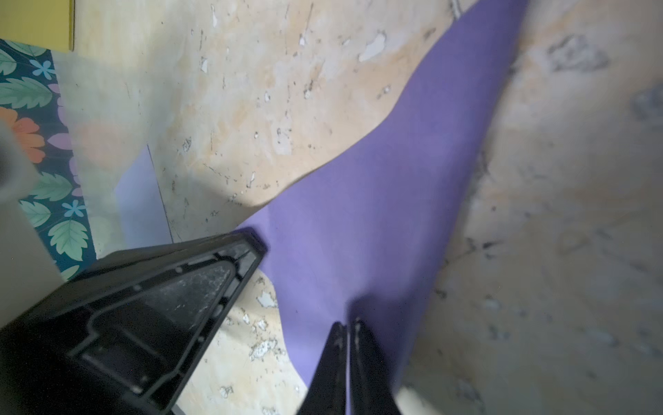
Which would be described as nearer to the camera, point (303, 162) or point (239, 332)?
point (303, 162)

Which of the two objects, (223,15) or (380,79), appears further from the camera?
(223,15)

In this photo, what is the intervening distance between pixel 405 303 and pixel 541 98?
6.6cm

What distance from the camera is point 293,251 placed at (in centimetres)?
11.0

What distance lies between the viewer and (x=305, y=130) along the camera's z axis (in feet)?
0.324

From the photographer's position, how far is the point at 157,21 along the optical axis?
161mm

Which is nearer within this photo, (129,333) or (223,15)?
(129,333)

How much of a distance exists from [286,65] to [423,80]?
0.061 meters

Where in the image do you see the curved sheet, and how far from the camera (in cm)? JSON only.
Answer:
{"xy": [377, 180], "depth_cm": 8.0}

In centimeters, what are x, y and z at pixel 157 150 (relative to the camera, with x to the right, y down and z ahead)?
(-15.3, -4.0, 19.3)

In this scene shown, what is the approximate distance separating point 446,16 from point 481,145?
0.114ft

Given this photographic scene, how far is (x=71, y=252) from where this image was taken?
473 mm

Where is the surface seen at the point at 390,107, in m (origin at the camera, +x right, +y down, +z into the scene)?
(0.016, -0.029, 0.077)

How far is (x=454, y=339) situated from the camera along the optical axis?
7.5cm

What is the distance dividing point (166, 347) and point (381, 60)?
143mm

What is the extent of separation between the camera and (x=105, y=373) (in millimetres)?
91

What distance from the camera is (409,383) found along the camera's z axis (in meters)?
0.087

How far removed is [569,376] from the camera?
0.197 ft
